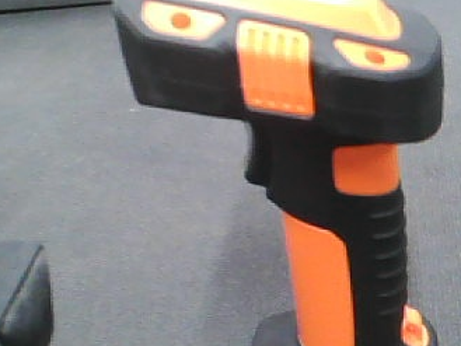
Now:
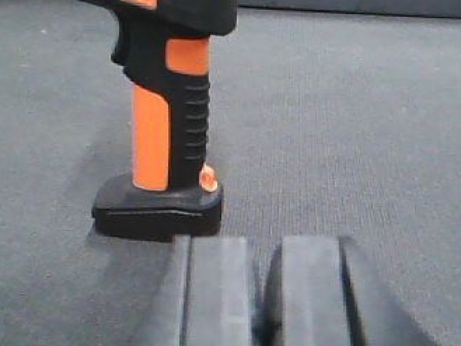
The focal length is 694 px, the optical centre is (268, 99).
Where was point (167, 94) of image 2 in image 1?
[341, 229]
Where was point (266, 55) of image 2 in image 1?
hidden
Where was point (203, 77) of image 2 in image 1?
[393, 195]
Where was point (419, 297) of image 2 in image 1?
out of view
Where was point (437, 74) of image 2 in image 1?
out of view
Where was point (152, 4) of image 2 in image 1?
[306, 111]
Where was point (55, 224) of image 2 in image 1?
out of view
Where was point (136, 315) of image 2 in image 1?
out of view
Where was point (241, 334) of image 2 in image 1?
out of view
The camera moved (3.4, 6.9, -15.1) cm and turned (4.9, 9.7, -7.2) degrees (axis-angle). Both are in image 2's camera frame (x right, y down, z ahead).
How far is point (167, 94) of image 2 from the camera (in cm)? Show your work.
Same point in image 1: (341, 229)
Lens distortion: small
With the camera's turn undone = (341, 229) rotated by (-4.9, -9.7, 7.2) degrees = (203, 292)
Shift in y = 292 - 94 = 198 px
Pixels from centre = 292 - 99 = 193 px
Depth = (focal length * move down - pixels from centre * move ahead) / shift = (694 * 6.9 - 193 * (-15.1)) / 198 = (4788.6 - (-2914.3)) / 198 = 7702.9 / 198 = 38.9 cm
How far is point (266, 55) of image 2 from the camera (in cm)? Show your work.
Same point in image 1: hidden, so can't triangulate
Depth ≈ 75.6 cm
